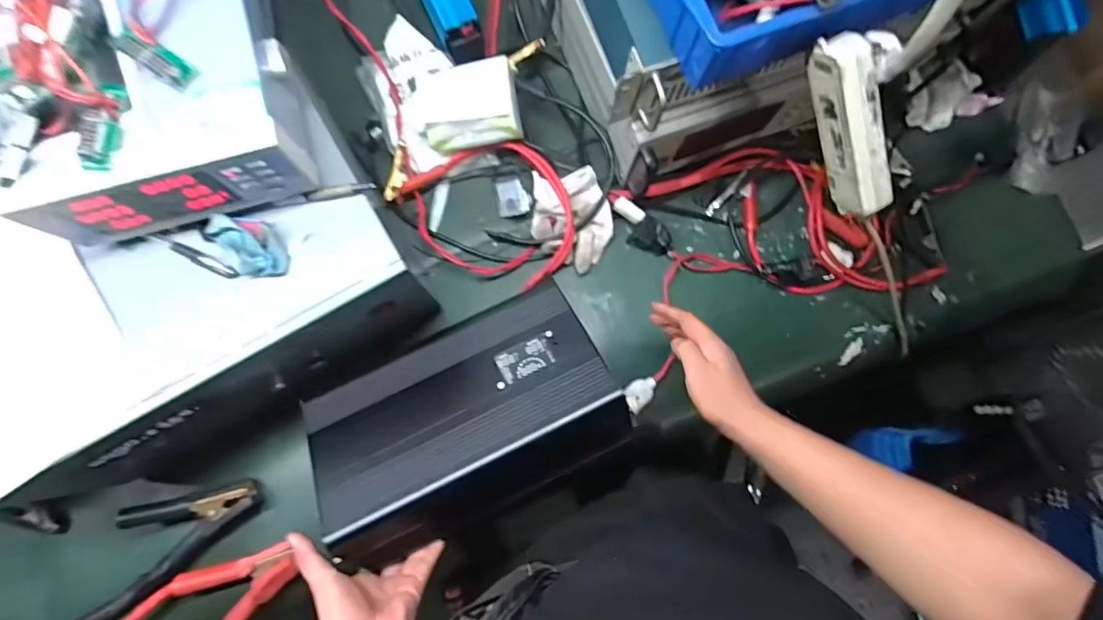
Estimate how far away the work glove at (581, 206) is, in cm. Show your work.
Edge pixels: (584, 166), (583, 274)
Physical size ~ 14.6 cm
Apparent size = sqrt((584 - 583)**2 + (274 - 166)**2) = 108 px
Focal length ~ 520 px
Depth = focal length * physical size / apparent size = 520 * 14.6 / 108 = 70.3 cm
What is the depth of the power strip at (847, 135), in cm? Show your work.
Edge pixels: (853, 32), (846, 215)
Physical size ~ 17.8 cm
Apparent size = sqrt((853 - 846)**2 + (215 - 32)**2) = 183 px
Depth = focal length * physical size / apparent size = 520 * 17.8 / 183 = 50.6 cm
